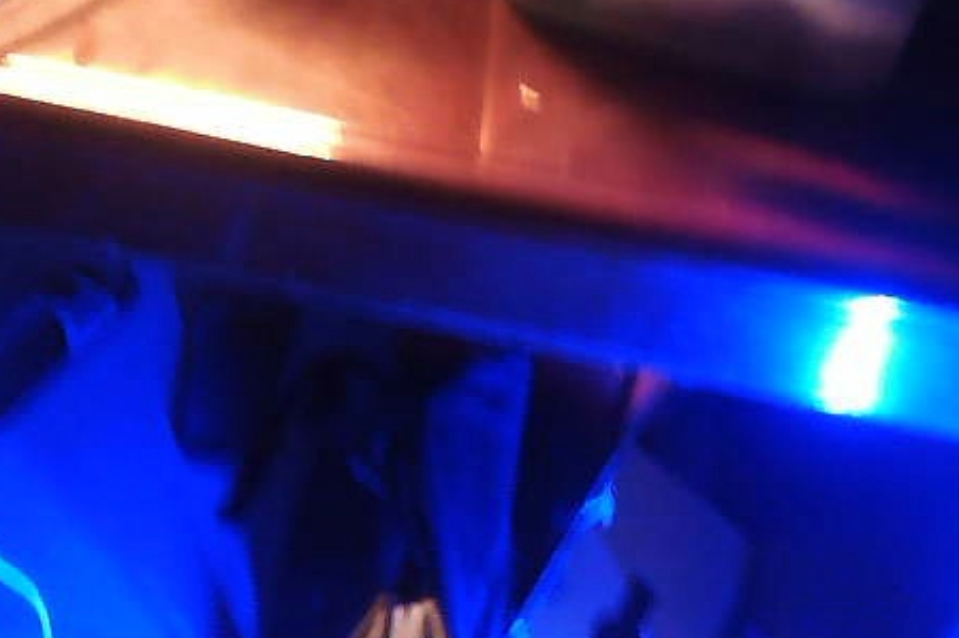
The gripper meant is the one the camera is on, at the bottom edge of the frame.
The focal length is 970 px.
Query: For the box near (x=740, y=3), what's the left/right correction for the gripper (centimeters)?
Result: 8.5 right
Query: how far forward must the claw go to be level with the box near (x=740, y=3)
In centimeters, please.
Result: 24.8
